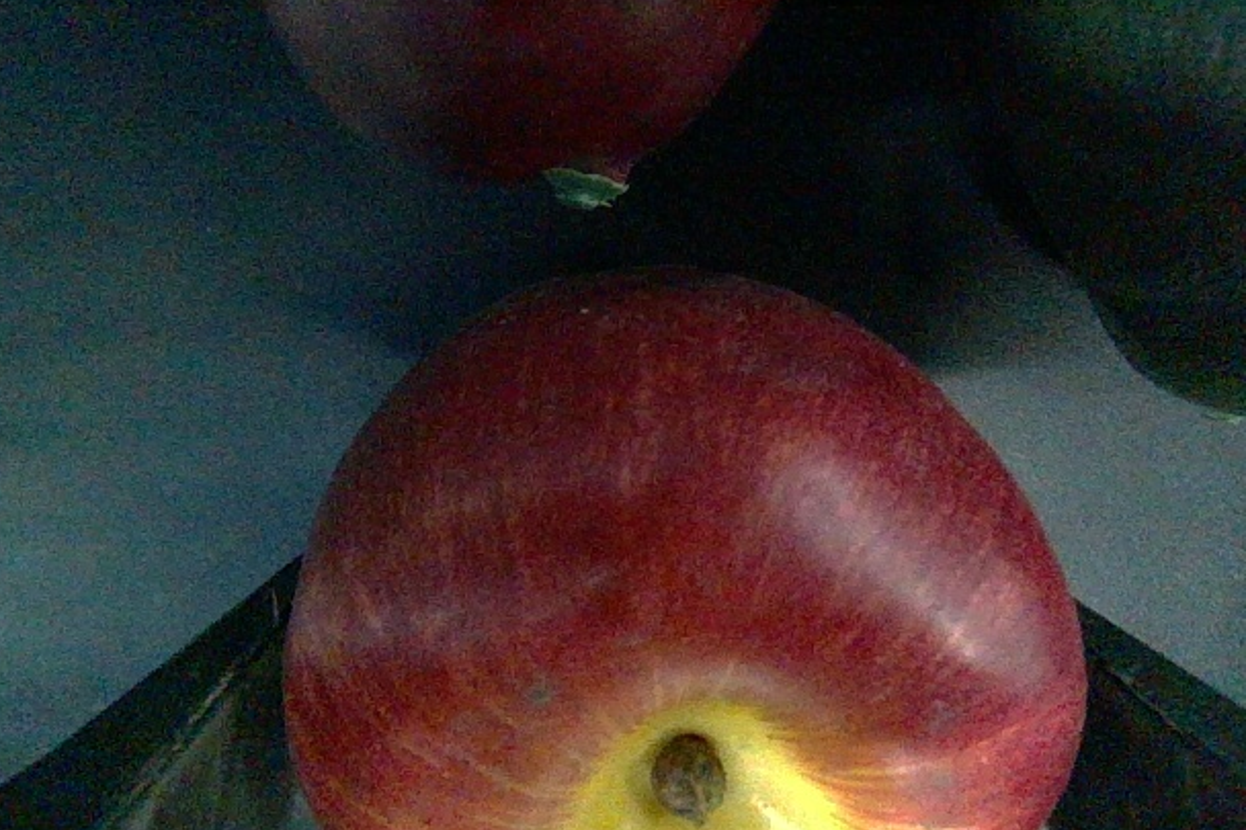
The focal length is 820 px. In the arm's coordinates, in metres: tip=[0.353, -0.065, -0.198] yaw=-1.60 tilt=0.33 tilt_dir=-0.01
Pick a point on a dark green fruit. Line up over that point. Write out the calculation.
Dark green fruit: at (1144, 123)
Where the gripper would land: (654, 582)
Offset right in the picture ≈ 0.042 m
Offset up in the picture ≈ 0.052 m
Picture right, in the arm's axes = (cos(yaw), sin(yaw)) = (cos(-1.60), sin(-1.60)) = (-0.029, -1.000)
Picture up, in the arm's axes = (-sin(yaw), cos(yaw)) = (1.000, -0.029)
Move = offset right × picture right + offset up × picture up = 0.042 × (-0.029, -1.000) + 0.052 × (1.000, -0.029) = (0.051, -0.044) m
Target = tip + move = (0.353, -0.065) + (0.051, -0.044) = (0.404, -0.109) m
Distance to move = √(0.051² + (-0.044)²) = 0.067 m
Lined up to begin with (within 0.02 m)? 0.067 ≥ 0.02, so no
